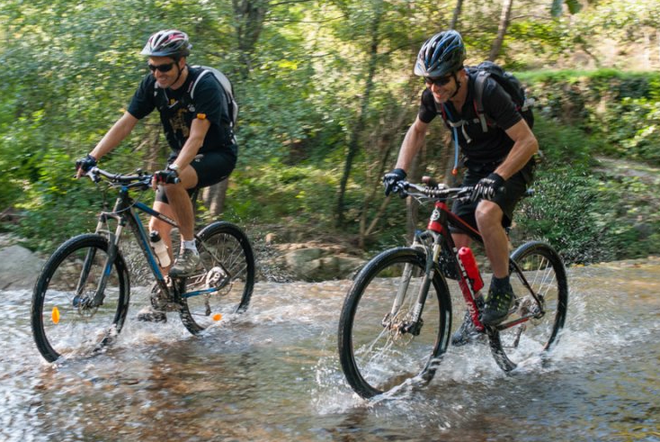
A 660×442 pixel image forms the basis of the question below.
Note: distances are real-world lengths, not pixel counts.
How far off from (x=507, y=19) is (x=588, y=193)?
308cm

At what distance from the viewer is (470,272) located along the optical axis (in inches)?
193

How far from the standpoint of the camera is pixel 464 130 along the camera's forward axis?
196 inches

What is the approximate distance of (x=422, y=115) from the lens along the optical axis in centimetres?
513

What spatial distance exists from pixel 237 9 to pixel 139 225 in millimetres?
5656

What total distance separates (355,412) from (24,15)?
8.92 metres

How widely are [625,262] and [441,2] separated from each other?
448 centimetres

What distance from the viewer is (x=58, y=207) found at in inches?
403

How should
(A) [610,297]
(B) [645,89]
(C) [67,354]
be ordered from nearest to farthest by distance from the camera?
1. (C) [67,354]
2. (A) [610,297]
3. (B) [645,89]

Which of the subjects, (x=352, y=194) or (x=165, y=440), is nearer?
(x=165, y=440)

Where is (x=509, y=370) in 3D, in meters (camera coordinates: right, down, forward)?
(1.26, 1.05, 5.22)

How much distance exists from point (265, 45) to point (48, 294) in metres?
6.29

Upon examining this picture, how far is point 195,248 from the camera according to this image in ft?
19.5

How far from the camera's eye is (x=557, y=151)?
1242 centimetres

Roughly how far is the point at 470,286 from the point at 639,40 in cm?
1458

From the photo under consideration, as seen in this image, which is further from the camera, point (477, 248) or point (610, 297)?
point (477, 248)

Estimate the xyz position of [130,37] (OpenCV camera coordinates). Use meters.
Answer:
(-2.57, -2.36, 9.57)

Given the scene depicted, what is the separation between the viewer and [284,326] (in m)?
6.41

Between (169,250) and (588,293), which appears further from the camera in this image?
(588,293)

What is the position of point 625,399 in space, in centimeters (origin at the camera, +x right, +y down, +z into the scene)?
(183, 110, 462)

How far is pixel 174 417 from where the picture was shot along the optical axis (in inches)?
168

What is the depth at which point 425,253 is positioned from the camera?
469cm

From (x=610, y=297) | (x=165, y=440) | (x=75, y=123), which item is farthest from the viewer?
(x=75, y=123)
